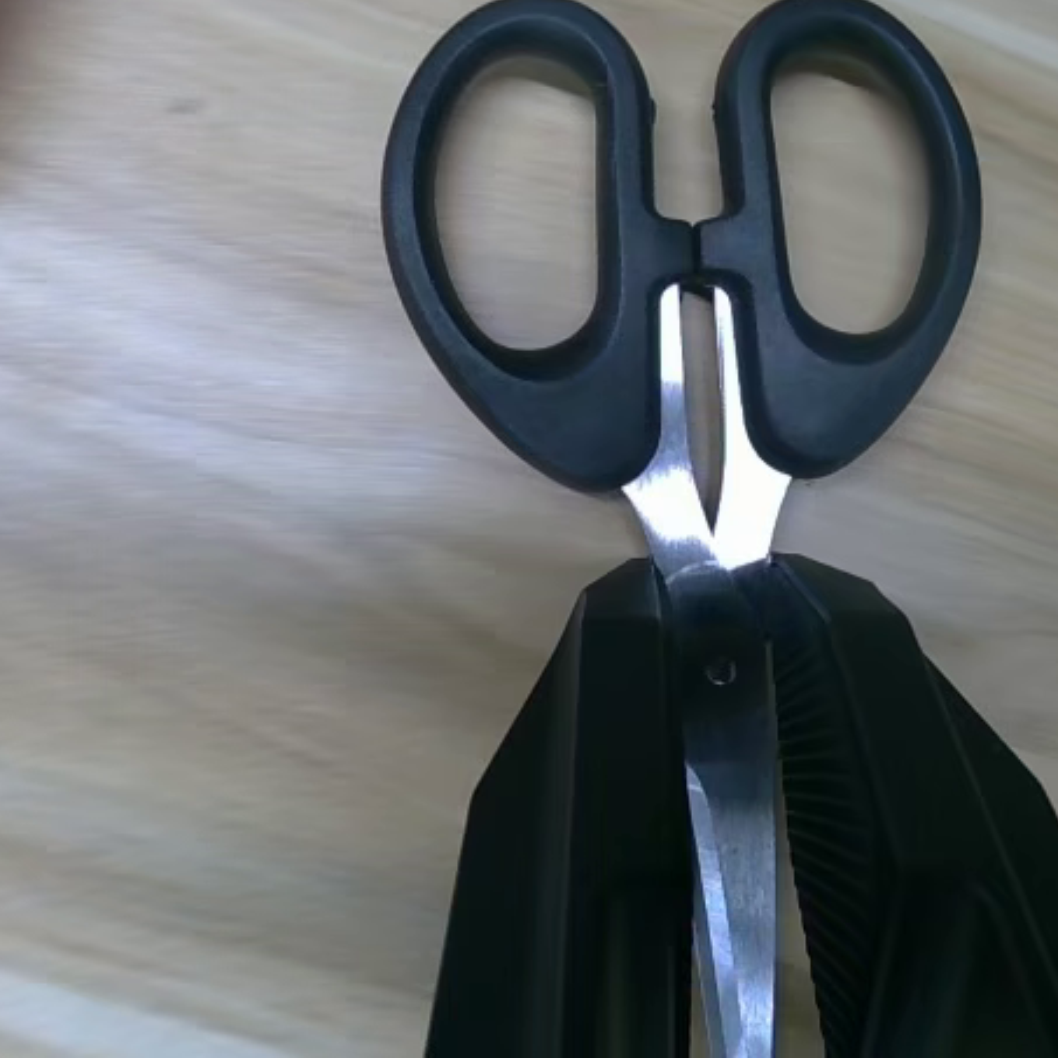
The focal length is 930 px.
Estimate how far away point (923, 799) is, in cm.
6.4
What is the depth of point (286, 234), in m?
0.11
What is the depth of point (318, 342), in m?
0.11
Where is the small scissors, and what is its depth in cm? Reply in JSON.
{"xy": [729, 659], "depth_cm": 9.7}
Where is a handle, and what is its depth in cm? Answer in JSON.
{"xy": [575, 405], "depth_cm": 10.4}
